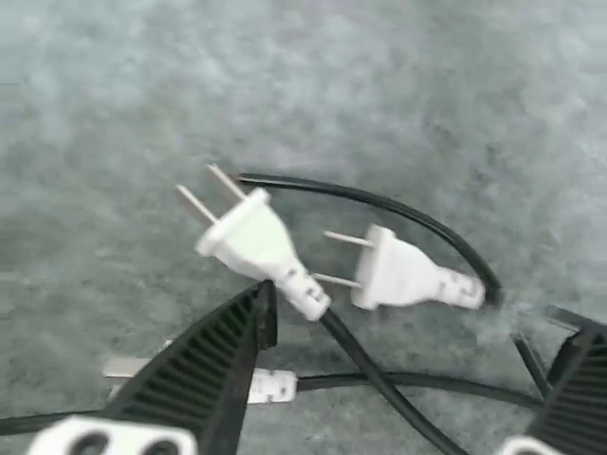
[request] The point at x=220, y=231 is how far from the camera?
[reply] About 0.130 m.
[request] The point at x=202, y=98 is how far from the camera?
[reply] About 0.138 m.
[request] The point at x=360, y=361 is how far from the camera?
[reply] About 0.142 m.
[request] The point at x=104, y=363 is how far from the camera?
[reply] About 0.144 m.
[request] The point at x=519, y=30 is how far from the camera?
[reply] About 0.143 m.
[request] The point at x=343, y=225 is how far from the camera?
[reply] About 0.145 m.
